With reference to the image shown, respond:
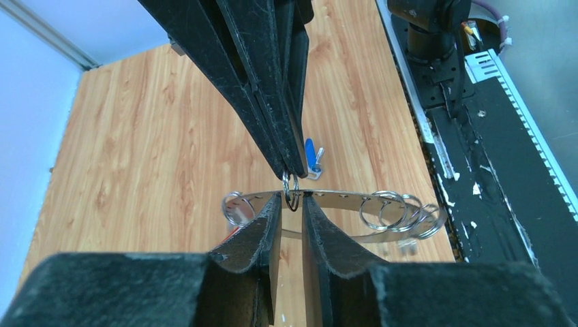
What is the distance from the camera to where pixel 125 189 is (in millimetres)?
531

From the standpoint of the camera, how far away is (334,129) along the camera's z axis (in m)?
0.45

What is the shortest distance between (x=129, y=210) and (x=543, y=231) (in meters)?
0.59

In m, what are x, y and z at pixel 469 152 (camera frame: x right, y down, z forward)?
(0.225, -0.017, 0.377)

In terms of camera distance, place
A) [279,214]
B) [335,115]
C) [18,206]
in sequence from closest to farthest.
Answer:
[279,214] → [335,115] → [18,206]

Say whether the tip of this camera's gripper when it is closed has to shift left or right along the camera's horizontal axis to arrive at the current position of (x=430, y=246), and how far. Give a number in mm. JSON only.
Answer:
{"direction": "right", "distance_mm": 163}

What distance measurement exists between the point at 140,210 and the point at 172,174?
8.1 centimetres

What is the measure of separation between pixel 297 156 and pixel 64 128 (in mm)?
764

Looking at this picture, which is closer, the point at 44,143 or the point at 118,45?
the point at 44,143

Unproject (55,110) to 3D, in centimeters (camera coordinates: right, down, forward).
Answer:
(-55.1, -13.0, 67.2)

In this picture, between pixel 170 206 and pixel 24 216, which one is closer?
pixel 170 206

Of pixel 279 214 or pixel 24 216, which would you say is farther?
pixel 24 216

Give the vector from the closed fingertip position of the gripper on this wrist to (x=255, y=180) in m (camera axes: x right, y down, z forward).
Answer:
(-0.058, 0.004, 0.306)

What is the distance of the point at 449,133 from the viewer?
1.298 ft

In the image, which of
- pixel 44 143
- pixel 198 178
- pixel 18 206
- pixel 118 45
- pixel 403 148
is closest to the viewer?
pixel 403 148

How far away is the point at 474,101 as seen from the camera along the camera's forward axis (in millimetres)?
396

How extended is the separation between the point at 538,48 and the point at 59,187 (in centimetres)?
86.0

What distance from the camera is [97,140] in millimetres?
612

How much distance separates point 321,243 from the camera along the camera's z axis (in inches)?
3.46

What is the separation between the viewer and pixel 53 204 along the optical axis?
1.886 ft

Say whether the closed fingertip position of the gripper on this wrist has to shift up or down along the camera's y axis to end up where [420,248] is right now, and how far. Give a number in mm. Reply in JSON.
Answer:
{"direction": "down", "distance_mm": 81}

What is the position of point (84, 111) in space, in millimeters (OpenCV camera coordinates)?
(-481, -126, 667)

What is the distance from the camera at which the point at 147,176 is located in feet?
1.73

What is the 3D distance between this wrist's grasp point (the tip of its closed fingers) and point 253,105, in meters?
0.06

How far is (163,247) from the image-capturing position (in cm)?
45.7

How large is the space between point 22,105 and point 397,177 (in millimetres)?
748

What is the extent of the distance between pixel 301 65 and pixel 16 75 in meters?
0.76
